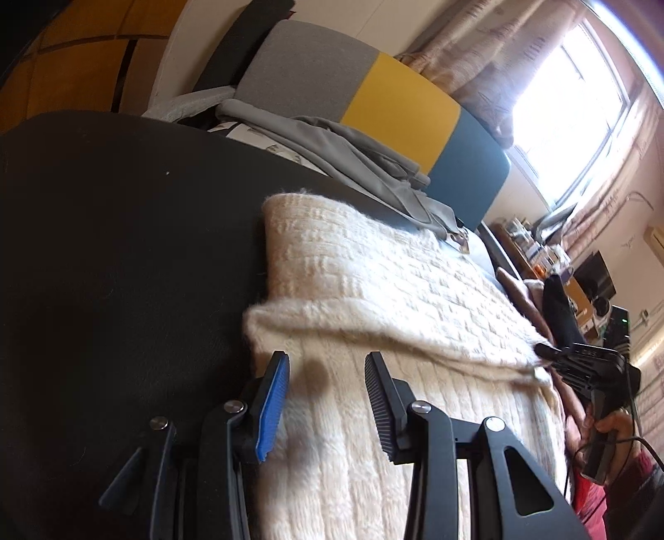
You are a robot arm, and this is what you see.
Ranking pixel <330, 384> and pixel <487, 433> by distance from the camera, which comes out farther?

Pixel <330, 384>.

How far back from the lens is pixel <155, 341>, in cm? Roughly is fine.

Close to 12 cm.

If you measured from the camera, how much farther would pixel <511, 285> be than pixel <230, 409>, in cm? Roughly is fine.

It's 42 cm deeper.

What's the additional depth of pixel <298, 215> compared with pixel <332, 318>, in cm? Roughly is fine.

Roughly 4 cm.

what's the real distance pixel <330, 384> to pixel <298, 215>
Measure in cm. Roughly is fine.

Just about 12 cm.

what's the real distance pixel <511, 285> to pixel <487, 433>
Measure in cm. Roughly is fine.

approx 59 cm

